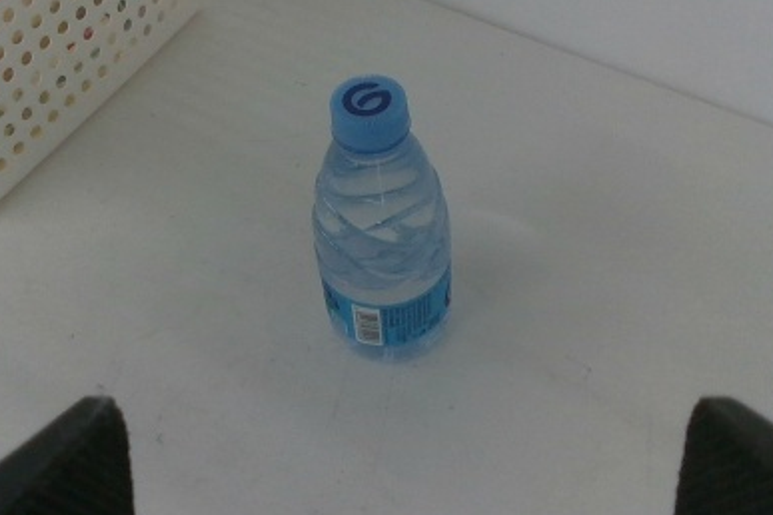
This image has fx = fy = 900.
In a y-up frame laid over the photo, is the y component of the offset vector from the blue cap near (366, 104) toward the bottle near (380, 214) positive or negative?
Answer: Negative
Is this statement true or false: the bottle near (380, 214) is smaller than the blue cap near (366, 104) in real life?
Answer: False
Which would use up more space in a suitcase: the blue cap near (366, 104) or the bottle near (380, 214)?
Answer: The bottle
